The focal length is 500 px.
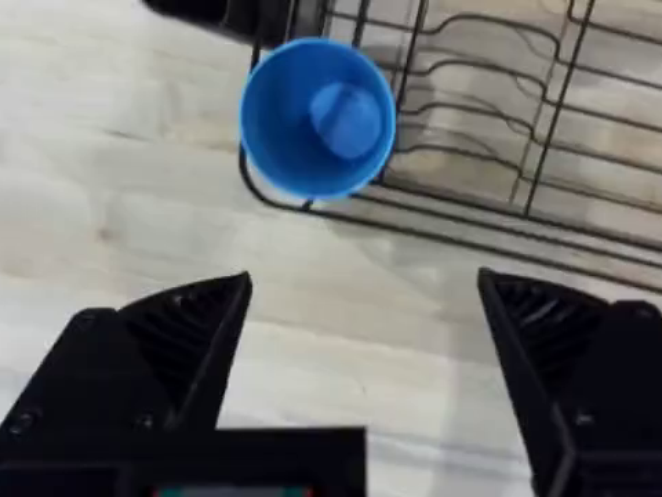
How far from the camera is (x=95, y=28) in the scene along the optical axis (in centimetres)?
38.1

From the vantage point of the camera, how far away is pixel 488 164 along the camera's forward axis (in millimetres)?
371

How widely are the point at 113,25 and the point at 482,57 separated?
0.886 feet

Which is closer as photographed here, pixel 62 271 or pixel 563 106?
pixel 563 106

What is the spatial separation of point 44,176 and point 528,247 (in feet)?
1.274

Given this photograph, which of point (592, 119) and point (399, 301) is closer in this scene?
point (592, 119)

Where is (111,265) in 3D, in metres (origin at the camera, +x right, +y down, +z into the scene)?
(-0.183, 0.014, 0.431)

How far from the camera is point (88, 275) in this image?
436mm

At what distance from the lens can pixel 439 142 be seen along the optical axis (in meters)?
0.371

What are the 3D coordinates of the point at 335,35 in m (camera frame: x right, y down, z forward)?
(0.004, -0.153, 0.360)

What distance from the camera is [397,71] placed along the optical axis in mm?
360

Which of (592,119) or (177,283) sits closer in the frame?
(592,119)

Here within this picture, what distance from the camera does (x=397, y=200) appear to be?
15.19 inches

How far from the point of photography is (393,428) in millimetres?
440

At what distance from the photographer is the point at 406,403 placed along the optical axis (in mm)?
432

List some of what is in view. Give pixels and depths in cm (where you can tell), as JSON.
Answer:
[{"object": "black wire rack", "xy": [557, 152]}, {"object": "blue cup", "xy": [317, 119], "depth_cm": 37.2}]

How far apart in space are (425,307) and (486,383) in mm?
85

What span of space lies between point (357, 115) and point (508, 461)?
32.2cm
